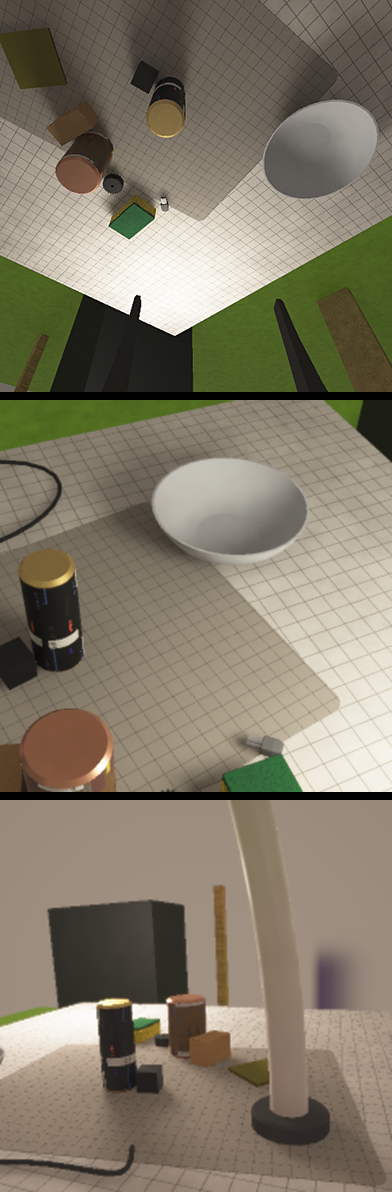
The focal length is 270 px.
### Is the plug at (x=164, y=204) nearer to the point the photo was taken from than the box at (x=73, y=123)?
No.

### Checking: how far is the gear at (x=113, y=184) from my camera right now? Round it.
22 inches.

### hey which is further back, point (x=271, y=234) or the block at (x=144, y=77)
Point (x=271, y=234).

